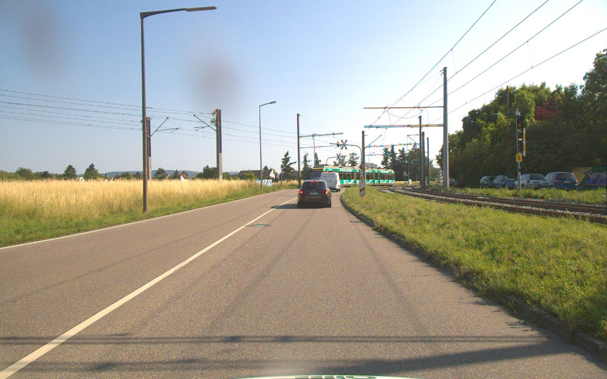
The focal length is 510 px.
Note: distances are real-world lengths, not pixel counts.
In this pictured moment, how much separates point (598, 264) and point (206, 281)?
5226 mm

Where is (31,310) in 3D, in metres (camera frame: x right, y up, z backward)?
(-3.21, -1.38, -5.92)

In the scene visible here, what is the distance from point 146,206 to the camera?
2278cm

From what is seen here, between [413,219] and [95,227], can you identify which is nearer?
[413,219]

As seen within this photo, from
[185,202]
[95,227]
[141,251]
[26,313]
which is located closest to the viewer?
[26,313]

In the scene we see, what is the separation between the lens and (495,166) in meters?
58.6

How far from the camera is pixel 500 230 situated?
9.53 metres

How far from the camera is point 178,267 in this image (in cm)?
888

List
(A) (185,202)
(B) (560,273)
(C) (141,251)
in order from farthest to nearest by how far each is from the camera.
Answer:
(A) (185,202) → (C) (141,251) → (B) (560,273)

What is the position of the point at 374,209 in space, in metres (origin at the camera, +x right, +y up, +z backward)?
(2.40, -0.81, -18.70)

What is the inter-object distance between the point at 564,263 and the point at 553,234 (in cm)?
153

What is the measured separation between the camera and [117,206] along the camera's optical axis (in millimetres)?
23070

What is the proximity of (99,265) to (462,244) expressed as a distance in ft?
21.6

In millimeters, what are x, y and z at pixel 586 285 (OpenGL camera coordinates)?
(3118, -1066, -5728)

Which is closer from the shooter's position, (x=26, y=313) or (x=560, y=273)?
(x=26, y=313)

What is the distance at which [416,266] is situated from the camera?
910 cm

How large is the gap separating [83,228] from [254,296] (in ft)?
36.3

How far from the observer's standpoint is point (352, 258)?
9.90m

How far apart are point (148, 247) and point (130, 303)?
216 inches

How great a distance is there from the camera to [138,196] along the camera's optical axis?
25062 mm

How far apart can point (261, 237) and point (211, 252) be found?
109 inches

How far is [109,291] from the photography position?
23.0 feet
